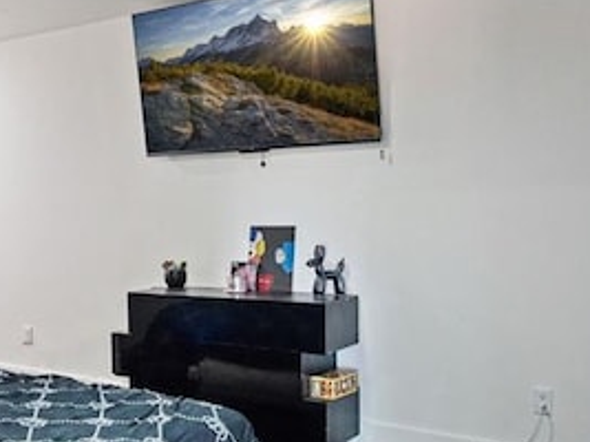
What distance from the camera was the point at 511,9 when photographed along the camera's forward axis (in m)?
3.90

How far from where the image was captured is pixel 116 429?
2.40m

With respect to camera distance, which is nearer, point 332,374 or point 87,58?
point 332,374

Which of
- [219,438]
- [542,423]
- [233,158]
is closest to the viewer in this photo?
[219,438]

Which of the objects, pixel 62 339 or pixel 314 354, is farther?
pixel 62 339

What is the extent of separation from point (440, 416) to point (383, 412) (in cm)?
30

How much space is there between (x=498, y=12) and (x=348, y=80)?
0.78 meters

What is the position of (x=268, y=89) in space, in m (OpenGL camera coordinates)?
(-0.16, 0.73, -4.36)

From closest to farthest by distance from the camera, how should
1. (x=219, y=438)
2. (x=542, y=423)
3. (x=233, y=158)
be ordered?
(x=219, y=438) < (x=542, y=423) < (x=233, y=158)

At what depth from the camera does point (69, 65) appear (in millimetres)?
5172

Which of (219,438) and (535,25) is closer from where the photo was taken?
(219,438)

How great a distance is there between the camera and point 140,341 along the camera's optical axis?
4.43 m

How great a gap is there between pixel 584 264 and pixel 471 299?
0.54 m

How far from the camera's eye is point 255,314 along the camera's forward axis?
4092mm

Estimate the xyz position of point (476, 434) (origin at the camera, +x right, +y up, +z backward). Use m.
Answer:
(0.87, -1.05, -3.99)

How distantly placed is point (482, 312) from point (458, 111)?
1003 millimetres

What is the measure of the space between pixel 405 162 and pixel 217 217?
47.9 inches

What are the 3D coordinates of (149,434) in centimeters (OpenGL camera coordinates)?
(-46, -67, -240)

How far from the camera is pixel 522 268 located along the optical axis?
390cm

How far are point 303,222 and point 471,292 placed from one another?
0.99 metres

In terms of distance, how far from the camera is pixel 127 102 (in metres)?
4.99

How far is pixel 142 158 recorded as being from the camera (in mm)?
4961

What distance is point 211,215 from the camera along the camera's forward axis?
4.75 metres
